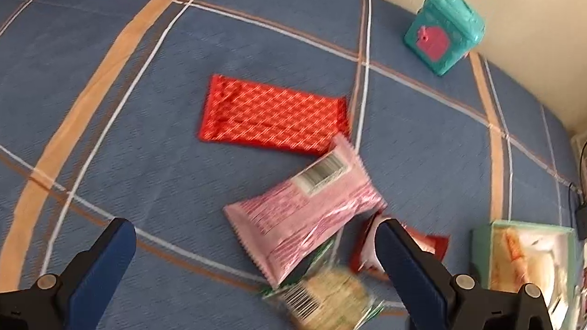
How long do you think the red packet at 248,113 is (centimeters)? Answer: Estimated 12.0 centimeters.
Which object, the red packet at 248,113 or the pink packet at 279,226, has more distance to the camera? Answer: Farther: the red packet
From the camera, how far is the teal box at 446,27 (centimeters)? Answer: Roughly 25.0 centimeters from the viewpoint.
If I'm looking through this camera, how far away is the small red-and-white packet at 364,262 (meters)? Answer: Looks like 0.173 meters.
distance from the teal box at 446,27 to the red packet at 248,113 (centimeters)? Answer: It's about 24.8 centimeters.
